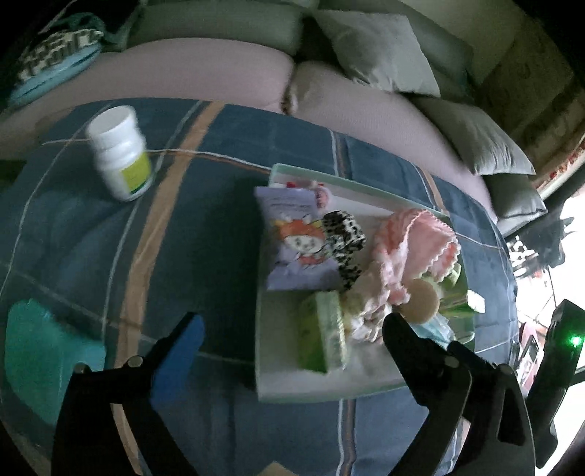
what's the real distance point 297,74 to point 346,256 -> 58.7 cm
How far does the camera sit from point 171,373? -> 6.7 cm
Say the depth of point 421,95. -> 58.9 cm
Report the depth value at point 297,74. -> 49.4 cm
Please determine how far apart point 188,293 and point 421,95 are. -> 95.3 cm
